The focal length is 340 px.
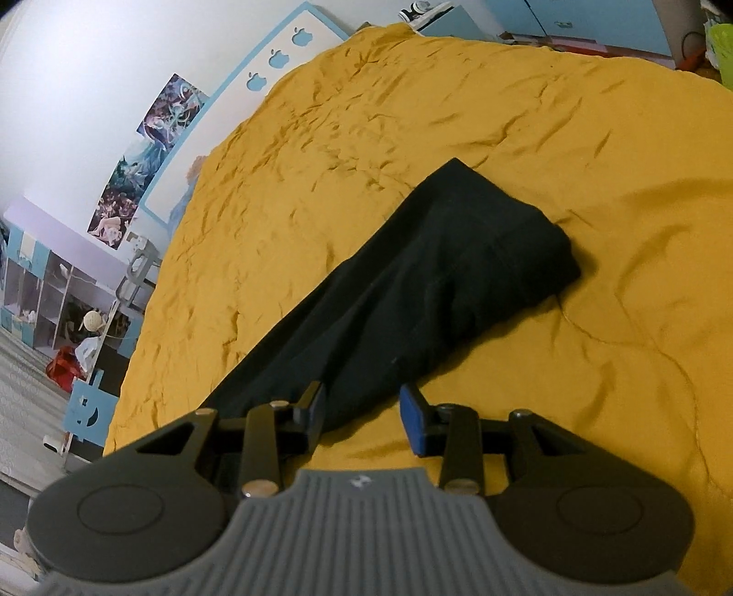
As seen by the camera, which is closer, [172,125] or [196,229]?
[196,229]

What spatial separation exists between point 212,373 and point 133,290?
5.676ft

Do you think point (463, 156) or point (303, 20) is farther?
point (303, 20)

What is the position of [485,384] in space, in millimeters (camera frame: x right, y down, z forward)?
(68, 44, 182)

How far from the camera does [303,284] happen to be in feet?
1.451

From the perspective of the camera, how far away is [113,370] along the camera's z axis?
82.22 inches

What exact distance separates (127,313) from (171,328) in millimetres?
1326

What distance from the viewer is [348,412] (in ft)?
0.672

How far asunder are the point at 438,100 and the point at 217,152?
4.332 ft

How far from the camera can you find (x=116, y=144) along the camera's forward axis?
152.3 cm

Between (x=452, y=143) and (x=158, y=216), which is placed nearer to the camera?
(x=452, y=143)

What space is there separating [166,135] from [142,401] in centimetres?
159.5

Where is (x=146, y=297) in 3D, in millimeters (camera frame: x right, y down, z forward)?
(-1455, -66, 1953)

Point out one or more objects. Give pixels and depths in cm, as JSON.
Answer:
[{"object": "yellow bedspread", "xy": [412, 115], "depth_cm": 49.6}]

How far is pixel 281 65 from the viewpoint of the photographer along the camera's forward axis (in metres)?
1.440

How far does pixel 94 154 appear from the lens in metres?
1.509

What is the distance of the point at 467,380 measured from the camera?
7.54 inches

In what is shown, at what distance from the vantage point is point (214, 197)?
129.8cm
